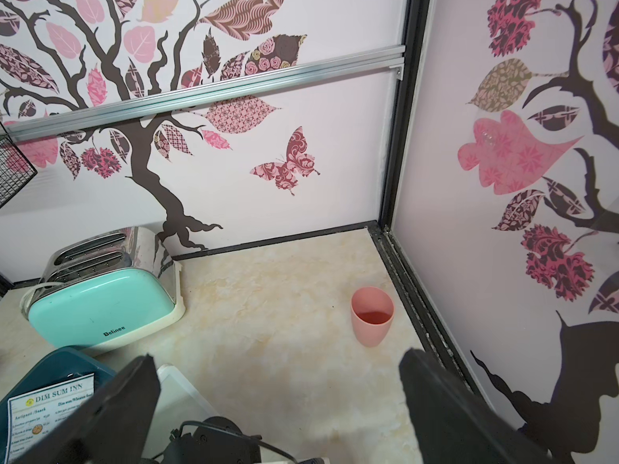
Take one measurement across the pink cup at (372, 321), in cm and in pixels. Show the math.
Physical size ≈ 10.8 cm
Opposite edges: (372, 287), (372, 346)
Size in the image = 346 − 287 = 59 px
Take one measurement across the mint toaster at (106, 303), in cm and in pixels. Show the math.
Physical size ≈ 23.9 cm
Opposite edges: (83, 241), (122, 345)
Size in the image = √((122 − 83)² + (345 − 241)²) = 111 px
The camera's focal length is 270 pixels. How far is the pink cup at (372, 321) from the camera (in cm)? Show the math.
Distance = focal length × physical size ÷ size in the image = 270 × 10.8 ÷ 59 = 49.4 cm
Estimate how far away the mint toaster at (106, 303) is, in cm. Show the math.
Distance = focal length × physical size ÷ size in the image = 270 × 23.9 ÷ 111 = 58.1 cm
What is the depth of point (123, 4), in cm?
48.1
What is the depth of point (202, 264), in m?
0.77
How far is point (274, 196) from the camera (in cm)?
75.6
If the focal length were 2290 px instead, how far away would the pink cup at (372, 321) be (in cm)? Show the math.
Distance = focal length × physical size ÷ size in the image = 2290 × 10.8 ÷ 59 = 419.2 cm
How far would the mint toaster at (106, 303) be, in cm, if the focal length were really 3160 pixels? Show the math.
Distance = focal length × physical size ÷ size in the image = 3160 × 23.9 ÷ 111 = 680.4 cm
